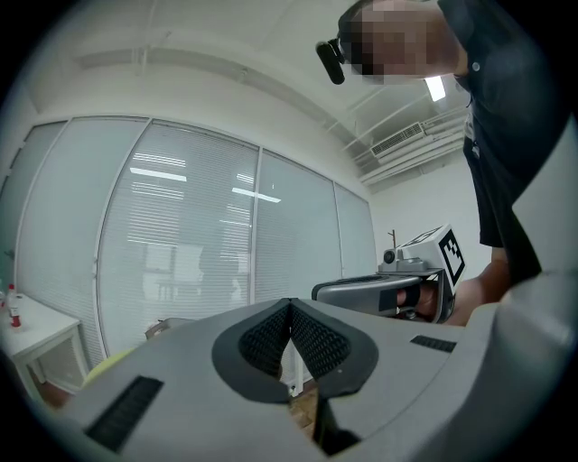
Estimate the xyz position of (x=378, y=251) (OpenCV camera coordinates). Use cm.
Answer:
(159.9, 34.7, 219.2)

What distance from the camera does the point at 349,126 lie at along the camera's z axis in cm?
183.1

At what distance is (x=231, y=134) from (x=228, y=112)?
370 mm

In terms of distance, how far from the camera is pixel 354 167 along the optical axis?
7.795 feet

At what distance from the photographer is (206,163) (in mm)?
923

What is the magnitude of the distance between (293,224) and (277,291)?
61.3 cm

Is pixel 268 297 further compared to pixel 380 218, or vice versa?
pixel 380 218

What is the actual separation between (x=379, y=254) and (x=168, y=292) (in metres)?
2.816

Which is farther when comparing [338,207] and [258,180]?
[338,207]

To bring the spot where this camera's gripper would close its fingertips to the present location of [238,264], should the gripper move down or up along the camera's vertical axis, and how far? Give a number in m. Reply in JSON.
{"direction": "down", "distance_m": 0.181}

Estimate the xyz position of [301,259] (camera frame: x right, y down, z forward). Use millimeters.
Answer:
(103, 250, 1226)

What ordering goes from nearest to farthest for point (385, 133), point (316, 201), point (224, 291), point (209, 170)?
point (224, 291), point (209, 170), point (316, 201), point (385, 133)

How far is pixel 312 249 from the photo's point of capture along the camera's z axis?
4.339 feet

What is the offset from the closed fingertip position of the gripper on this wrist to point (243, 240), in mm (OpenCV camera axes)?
(-353, 9, 872)

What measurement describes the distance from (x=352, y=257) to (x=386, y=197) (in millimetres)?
1537

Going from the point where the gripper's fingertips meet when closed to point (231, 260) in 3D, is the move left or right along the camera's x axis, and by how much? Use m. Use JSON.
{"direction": "left", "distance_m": 0.416}

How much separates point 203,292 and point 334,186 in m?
1.885

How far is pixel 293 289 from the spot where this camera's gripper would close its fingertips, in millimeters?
1095

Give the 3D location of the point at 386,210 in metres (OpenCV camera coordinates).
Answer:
(1.794, -0.400, 2.227)

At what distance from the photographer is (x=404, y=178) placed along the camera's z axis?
2.017 metres

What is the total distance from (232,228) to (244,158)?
0.671 metres

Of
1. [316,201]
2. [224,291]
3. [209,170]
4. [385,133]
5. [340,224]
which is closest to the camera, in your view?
[224,291]

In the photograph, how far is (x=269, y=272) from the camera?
103.4 cm

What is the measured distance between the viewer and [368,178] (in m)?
2.266

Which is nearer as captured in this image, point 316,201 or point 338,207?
point 316,201

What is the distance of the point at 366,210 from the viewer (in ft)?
7.323

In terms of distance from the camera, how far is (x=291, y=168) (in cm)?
140.4
